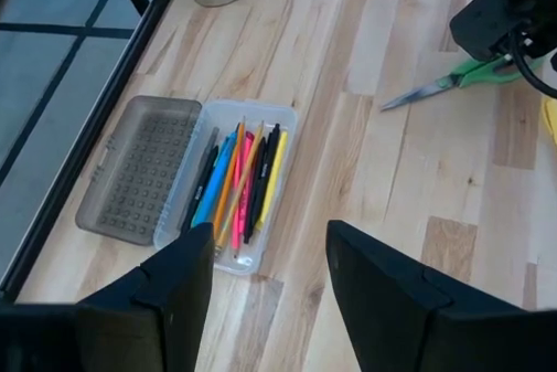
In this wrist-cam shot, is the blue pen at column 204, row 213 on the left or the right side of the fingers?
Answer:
Hmm, left.
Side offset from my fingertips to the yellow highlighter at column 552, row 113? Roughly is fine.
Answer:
I'd say 0.33 m to the right.
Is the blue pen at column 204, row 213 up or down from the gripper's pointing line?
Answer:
It's down in the gripper's frame.
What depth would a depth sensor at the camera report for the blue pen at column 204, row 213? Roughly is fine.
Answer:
About 0.45 m.
